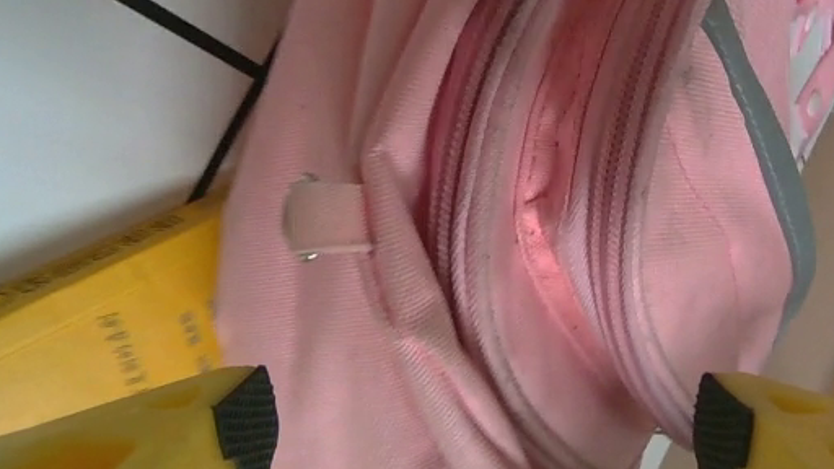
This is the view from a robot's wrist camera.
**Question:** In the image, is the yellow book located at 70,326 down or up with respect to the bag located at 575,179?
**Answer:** Down

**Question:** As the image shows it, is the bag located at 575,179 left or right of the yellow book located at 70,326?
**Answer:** Right

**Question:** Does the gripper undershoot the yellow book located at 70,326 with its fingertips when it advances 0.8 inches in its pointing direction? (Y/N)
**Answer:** Y

